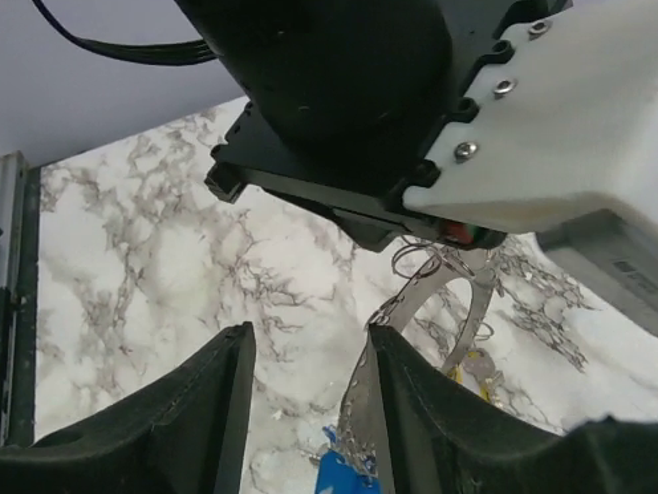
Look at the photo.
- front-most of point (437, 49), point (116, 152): point (437, 49)
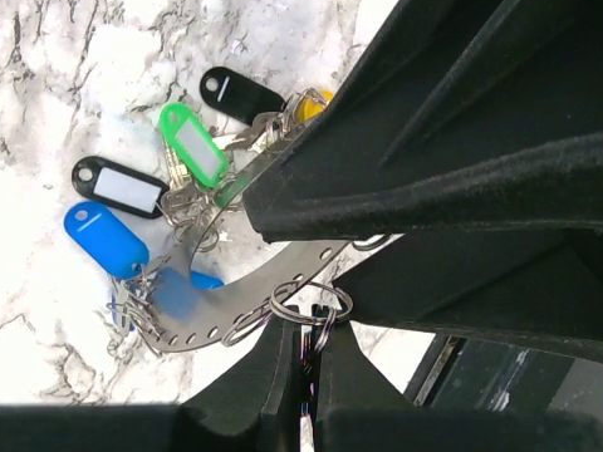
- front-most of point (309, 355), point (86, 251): point (309, 355)
